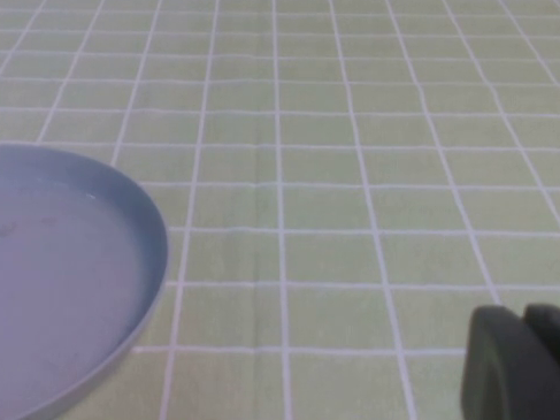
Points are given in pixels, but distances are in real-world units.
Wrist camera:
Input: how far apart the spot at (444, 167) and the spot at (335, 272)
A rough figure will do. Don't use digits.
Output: One hundred nineteen millimetres
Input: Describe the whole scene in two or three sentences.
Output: A round grey-blue plate, partly cut off by the left edge, sits on a pale green surface with a grid of whitish lines. A dark, blurry object, likely part of the gripper, shows at the lower right corner. The rest of the surface in view is bare.
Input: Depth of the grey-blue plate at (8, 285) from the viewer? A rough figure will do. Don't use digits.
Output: Three hundred thirty millimetres
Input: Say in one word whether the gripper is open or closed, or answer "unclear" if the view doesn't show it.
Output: Unclear
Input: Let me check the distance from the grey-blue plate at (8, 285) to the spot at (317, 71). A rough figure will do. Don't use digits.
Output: Two hundred eighty-four millimetres
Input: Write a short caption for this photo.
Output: Plate on a checked surface
